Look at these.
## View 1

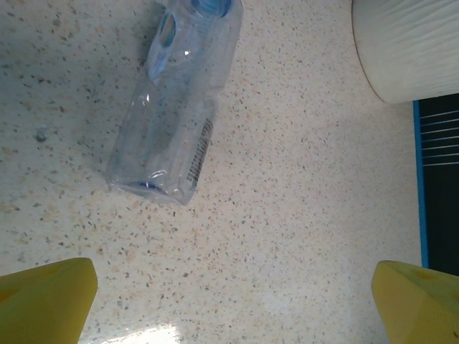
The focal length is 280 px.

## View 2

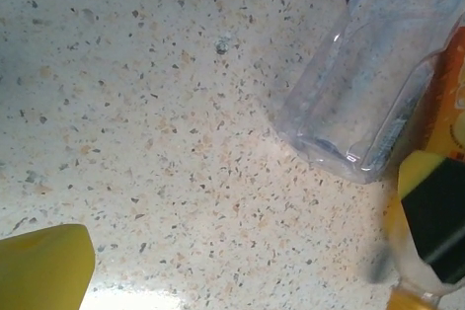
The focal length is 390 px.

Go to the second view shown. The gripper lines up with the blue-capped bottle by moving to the right.
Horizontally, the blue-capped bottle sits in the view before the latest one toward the left.
